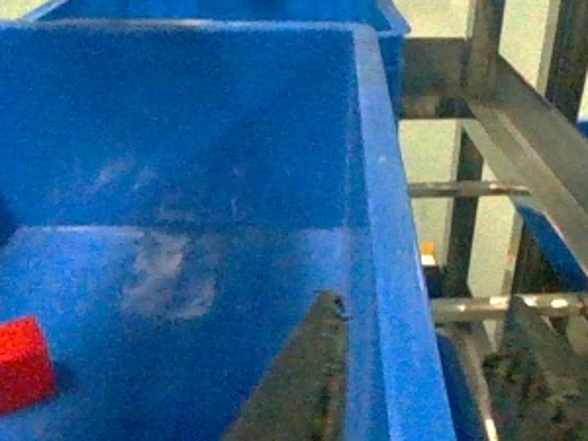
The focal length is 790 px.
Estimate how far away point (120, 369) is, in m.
0.48
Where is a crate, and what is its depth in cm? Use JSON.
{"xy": [157, 189], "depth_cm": 61.8}
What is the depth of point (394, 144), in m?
0.38
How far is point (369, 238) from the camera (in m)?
0.31
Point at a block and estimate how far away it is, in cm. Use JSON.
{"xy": [12, 351], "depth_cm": 43.1}
